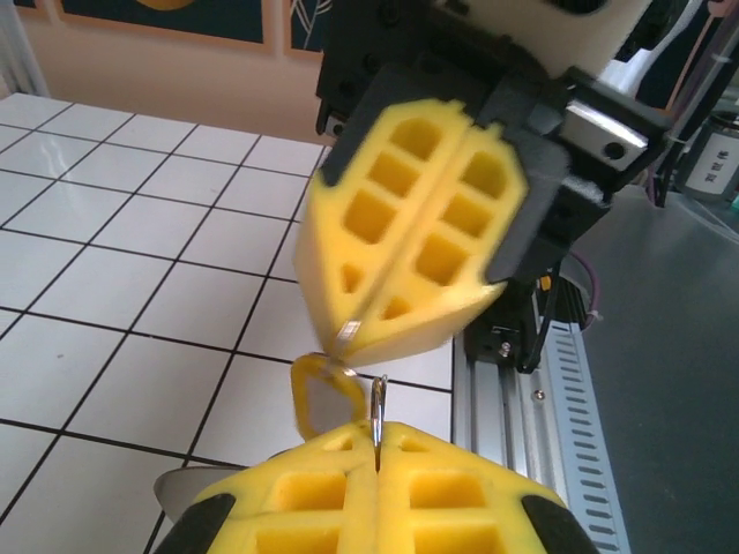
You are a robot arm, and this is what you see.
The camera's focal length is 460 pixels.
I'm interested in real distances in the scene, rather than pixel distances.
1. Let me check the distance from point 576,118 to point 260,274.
Straight line: 40.0 centimetres.
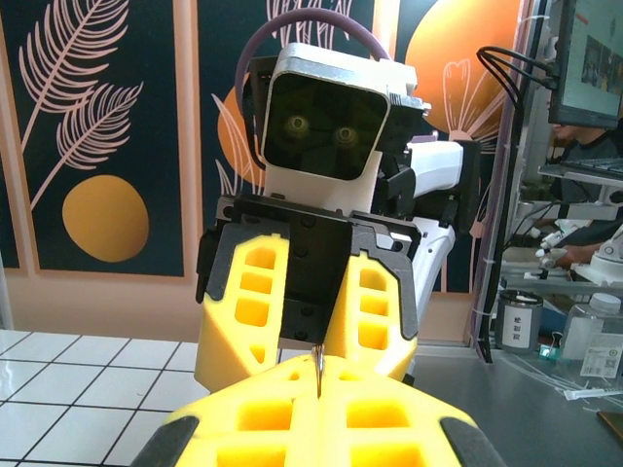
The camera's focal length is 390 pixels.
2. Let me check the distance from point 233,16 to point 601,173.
Straight line: 65.9 centimetres.
